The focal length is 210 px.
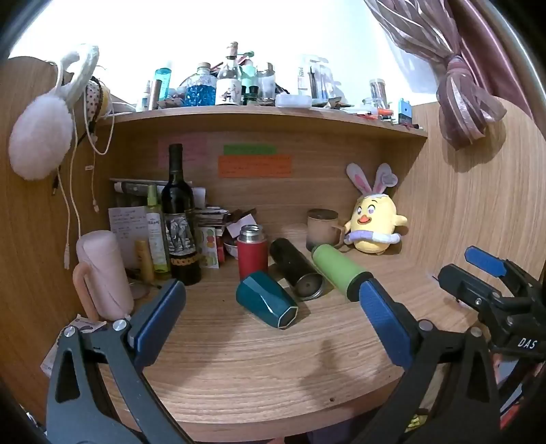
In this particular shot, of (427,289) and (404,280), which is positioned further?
(404,280)

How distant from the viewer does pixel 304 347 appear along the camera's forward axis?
0.870ft

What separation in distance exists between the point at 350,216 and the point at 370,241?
161 millimetres

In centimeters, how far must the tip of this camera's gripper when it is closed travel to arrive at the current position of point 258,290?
20.0

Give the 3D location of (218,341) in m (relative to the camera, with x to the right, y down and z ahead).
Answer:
(-0.083, 0.183, 0.275)

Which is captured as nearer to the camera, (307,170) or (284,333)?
(284,333)

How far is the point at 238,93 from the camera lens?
0.35 meters

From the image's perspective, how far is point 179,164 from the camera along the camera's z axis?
1.235 feet

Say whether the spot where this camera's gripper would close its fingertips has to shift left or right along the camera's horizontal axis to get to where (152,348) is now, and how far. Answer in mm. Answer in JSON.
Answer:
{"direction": "left", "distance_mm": 48}

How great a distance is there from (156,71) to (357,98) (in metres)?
0.62

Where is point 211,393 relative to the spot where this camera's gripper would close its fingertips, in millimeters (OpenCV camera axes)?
(-74, 174, 50)

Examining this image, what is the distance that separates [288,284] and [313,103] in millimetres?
374

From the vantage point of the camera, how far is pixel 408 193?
1.704ft

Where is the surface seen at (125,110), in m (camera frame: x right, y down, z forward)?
(-0.310, -0.233, 0.311)

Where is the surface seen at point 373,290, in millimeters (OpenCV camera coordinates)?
(50, 34, 90)

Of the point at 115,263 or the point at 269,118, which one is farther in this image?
the point at 269,118

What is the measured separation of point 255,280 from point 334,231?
1.032ft

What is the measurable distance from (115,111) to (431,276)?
2.757 ft

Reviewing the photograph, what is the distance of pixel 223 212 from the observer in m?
0.49

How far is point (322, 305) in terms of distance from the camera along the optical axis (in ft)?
1.21

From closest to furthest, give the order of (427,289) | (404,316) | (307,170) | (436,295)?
(404,316)
(436,295)
(427,289)
(307,170)

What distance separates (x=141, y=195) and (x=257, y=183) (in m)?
0.32

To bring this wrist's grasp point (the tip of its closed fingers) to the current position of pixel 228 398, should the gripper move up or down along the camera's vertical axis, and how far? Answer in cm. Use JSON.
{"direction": "down", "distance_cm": 17.5}

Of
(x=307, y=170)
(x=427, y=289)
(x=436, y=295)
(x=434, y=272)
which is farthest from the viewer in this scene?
(x=307, y=170)

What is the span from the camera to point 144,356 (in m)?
0.06

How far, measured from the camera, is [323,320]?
32.6 centimetres

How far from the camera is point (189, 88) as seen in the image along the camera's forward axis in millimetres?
330
